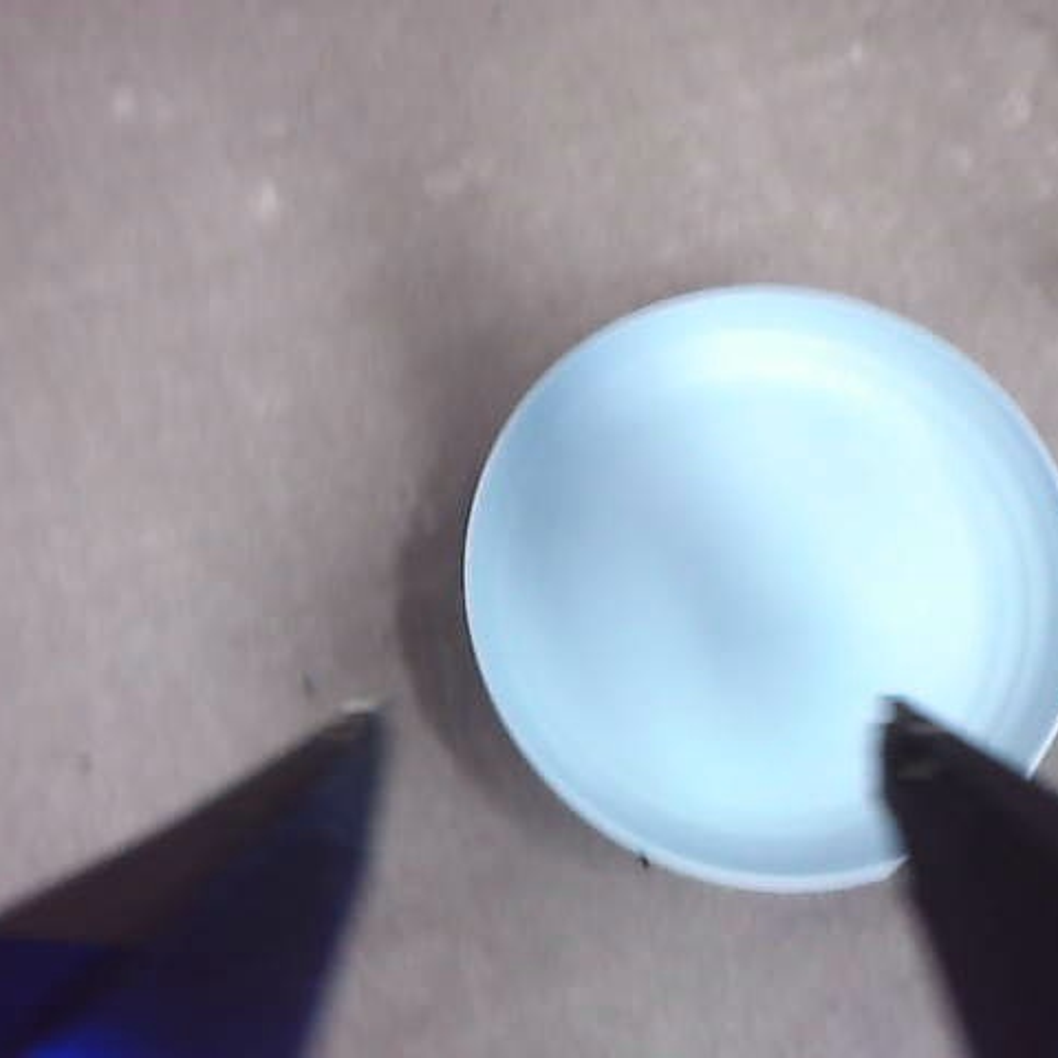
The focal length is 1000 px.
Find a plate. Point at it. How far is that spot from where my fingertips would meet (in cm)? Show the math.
Where the fingertips would meet: pixel (630, 732), depth ≈ 13.3 cm
Plate: pixel (763, 512), depth ≈ 35.5 cm
Ahead = object depth − fingertip depth = 35.5 − 13.3 = 22.2 cm
Right of the fingertips ≈ 4.7 cm
Down from the fingertips ≈ -3.3 cm
Distance = √(ahead² + right² + down²) = √(22.2² + 4.7² + (-3.3)²) = 22.9 cm
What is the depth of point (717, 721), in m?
0.329
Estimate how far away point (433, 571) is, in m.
0.351
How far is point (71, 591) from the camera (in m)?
0.347
